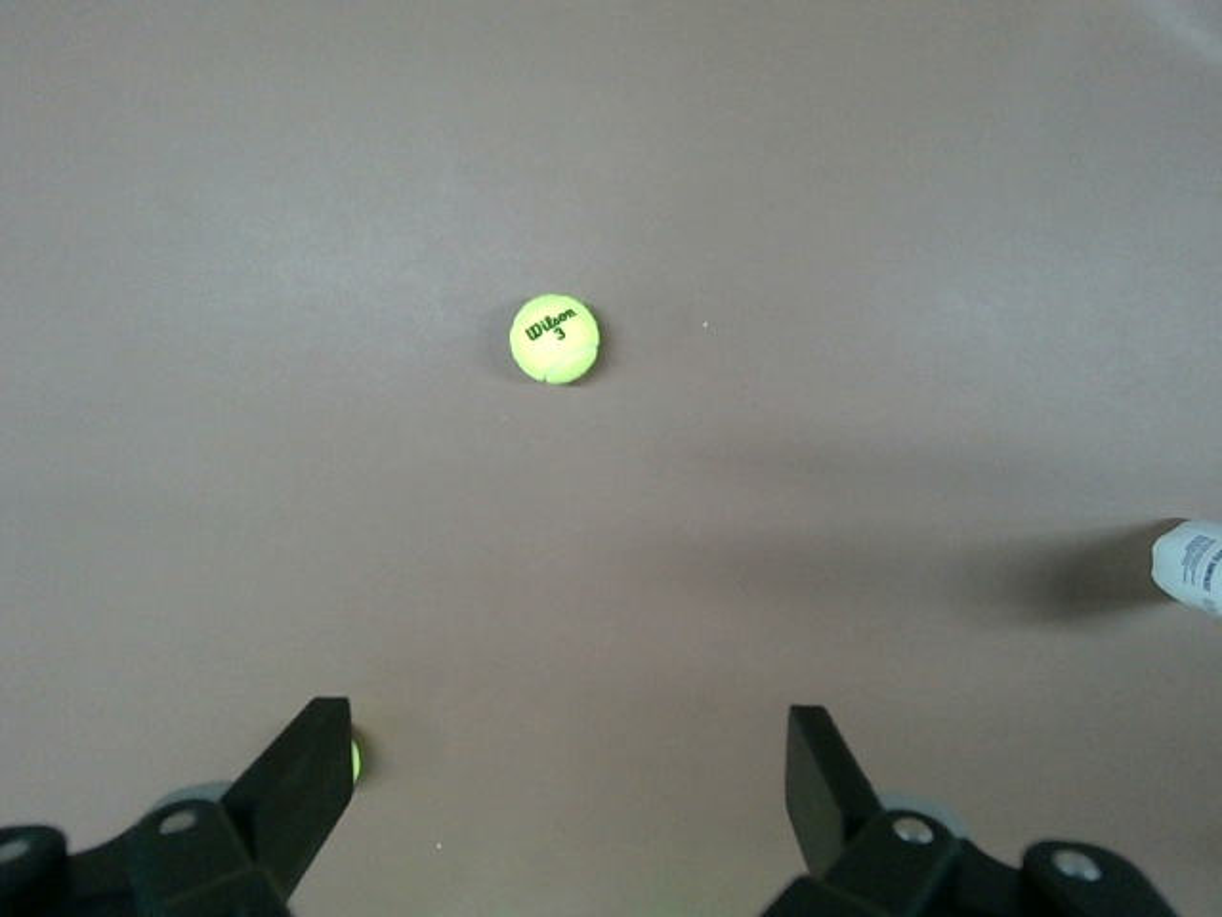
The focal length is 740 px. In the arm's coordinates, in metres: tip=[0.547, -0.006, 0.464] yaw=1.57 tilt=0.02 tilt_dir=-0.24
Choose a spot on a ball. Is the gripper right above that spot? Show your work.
Ball: at (554, 335)
Where the gripper would land: (608, 478)
Error right in the image ≈ -0.036 m
Error up in the image ≈ 0.117 m
Image right, in the arm's axes = (cos(yaw), sin(yaw)) = (cos(1.57), sin(1.57)) = (0.001, 1.000)
Image up, in the arm's axes = (-sin(yaw), cos(yaw)) = (-1.000, 0.001)
Move = error right × image right + error up × image up = -0.036 × (0.001, 1.000) + 0.117 × (-1.000, 0.001) = (-0.117, -0.036) m
Target = tip + move = (0.547, -0.006) + (-0.117, -0.036) = (0.430, -0.042) m
Length of the move = √((-0.117)² + (-0.036)²) = 0.122 m
Lined up (within 0.02 m)? 0.122 ≥ 0.02, so no
